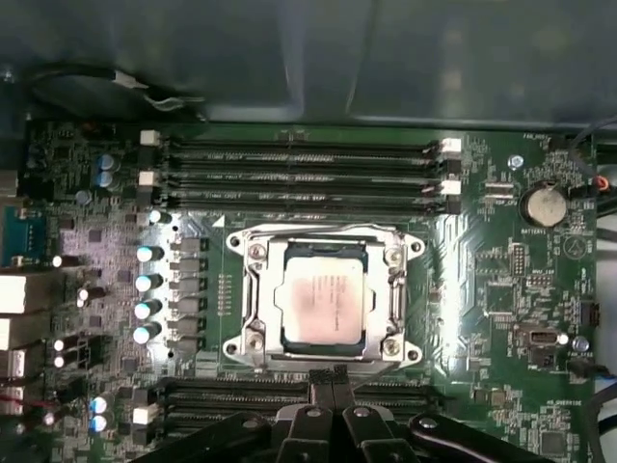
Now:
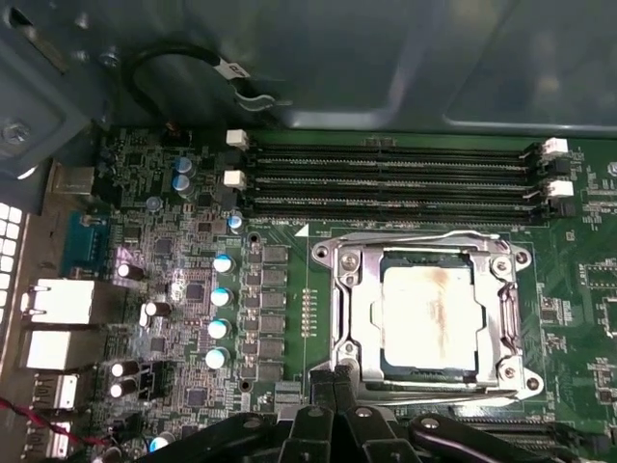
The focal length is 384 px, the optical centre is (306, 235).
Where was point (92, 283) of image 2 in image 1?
[23, 277]
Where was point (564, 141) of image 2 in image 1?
[459, 140]
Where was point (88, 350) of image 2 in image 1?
[32, 330]
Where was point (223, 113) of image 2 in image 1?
[142, 109]
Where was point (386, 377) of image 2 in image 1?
[285, 350]
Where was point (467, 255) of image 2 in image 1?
[364, 245]
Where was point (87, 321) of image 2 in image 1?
[22, 311]
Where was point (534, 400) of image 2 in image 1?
[413, 368]
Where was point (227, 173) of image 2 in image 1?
[141, 173]
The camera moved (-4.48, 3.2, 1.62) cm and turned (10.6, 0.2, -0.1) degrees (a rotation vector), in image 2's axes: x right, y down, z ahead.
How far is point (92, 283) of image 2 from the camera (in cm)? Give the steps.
Same point in image 1: (23, 277)
Lens distortion: small
With the camera's turn undone = (23, 277) rotated by (-10.6, -0.2, 0.1) degrees = (10, 351)
Shift in x = 10 - 92 = -82 px
Pixels from centre = 10 - 306 = -296 px
Depth = (focal length × move right - pixels from centre × move ahead) / shift = (384 × (-4.48) - (-296) × 1.62) / (-82) = (-1720.32 - (-479.52)) / (-82) = -1240.8 / (-82) = 15.1 cm
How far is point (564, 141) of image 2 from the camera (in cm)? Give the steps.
Same point in image 1: (459, 140)
Lens distortion: small
With the camera's turn undone = (459, 140) rotated by (-10.6, -0.2, 0.1) degrees = (453, 213)
Shift in x = 453 - 564 = -111 px
Pixels from centre = 453 - 306 = 147 px
Depth = (focal length × move right - pixels from centre × move ahead) / shift = (384 × (-4.48) - 147 × 1.62) / (-111) = (-1720.32 - 238.14) / (-111) = -1958.46 / (-111) = 17.6 cm
